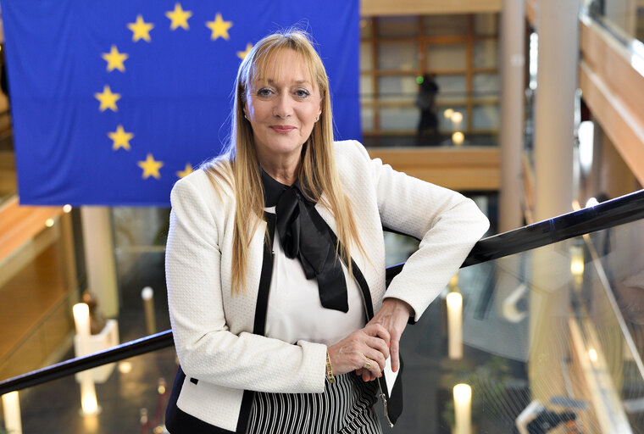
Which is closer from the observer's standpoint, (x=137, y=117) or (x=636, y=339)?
(x=636, y=339)

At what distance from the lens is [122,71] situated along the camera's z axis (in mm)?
6688

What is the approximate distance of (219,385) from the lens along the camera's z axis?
5.65 feet

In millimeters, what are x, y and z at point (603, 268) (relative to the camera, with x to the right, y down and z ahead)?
(660, 120, 1872)

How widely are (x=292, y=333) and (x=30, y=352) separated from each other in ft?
30.1

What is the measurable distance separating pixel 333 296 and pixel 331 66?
4.70m

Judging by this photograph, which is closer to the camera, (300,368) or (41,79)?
(300,368)

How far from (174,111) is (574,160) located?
11.8 feet

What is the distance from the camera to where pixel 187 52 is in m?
6.61

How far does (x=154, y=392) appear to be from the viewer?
11.1 ft

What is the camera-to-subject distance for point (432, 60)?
53.7ft

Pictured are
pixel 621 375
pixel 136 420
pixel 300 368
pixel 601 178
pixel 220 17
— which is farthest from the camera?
pixel 601 178

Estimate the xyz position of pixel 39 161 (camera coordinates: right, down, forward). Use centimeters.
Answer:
(-247, -49, 698)

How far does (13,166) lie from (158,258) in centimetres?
288

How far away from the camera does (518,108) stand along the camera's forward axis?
475 inches

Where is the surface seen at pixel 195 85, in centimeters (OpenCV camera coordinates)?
(-105, -109, 662)

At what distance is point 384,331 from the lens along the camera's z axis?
1.68m

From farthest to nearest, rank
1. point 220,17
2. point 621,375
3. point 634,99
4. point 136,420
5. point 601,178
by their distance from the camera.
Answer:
point 601,178, point 220,17, point 634,99, point 136,420, point 621,375

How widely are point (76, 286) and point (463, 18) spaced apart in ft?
29.7

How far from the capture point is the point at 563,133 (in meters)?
7.11

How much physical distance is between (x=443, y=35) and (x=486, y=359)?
578 inches

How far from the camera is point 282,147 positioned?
1702 mm

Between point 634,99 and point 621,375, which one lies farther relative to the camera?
point 634,99
